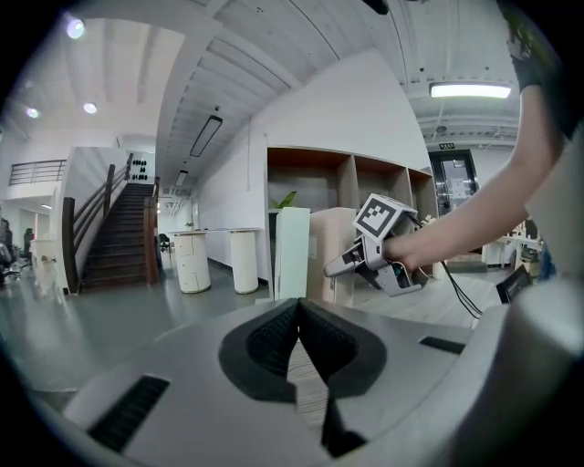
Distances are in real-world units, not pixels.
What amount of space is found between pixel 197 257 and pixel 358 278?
1692mm

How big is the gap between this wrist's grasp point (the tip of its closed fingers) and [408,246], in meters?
0.176

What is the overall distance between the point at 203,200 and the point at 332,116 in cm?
357.9

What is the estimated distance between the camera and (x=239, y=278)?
146.0 cm

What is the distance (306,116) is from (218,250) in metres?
2.745

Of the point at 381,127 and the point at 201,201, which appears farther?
the point at 201,201

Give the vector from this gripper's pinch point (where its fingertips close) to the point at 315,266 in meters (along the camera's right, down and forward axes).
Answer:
(0.041, 0.029, 0.211)

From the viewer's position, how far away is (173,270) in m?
2.224

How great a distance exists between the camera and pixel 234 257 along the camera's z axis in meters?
1.465

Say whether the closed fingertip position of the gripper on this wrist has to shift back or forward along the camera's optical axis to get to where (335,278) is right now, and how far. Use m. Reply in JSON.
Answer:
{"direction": "forward", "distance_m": 0.150}

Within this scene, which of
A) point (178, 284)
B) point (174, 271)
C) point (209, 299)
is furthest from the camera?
point (174, 271)

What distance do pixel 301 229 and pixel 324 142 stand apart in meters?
1.157

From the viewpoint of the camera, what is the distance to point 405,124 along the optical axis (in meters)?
0.663

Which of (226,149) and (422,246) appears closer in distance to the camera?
(422,246)

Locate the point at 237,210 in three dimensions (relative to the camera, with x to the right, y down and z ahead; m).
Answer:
(-0.879, -0.343, 2.029)

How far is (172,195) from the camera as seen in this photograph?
344.5 centimetres

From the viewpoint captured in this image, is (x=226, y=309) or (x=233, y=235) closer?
(x=226, y=309)

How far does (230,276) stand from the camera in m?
2.047

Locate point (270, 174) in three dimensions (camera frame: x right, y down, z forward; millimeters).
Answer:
(-96, -232, 526)

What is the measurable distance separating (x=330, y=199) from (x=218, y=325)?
58.5 cm

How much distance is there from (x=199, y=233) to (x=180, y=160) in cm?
267.7

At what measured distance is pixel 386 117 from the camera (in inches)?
29.04

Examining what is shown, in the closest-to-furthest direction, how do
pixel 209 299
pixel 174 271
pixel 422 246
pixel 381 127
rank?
1. pixel 422 246
2. pixel 381 127
3. pixel 209 299
4. pixel 174 271

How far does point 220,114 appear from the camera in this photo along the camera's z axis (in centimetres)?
164.1

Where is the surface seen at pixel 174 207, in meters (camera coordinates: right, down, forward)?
(-3.763, -0.783, 3.499)

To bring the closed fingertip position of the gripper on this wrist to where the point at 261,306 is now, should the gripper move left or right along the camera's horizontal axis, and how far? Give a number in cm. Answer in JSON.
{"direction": "left", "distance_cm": 3.2}

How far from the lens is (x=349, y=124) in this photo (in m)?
0.930
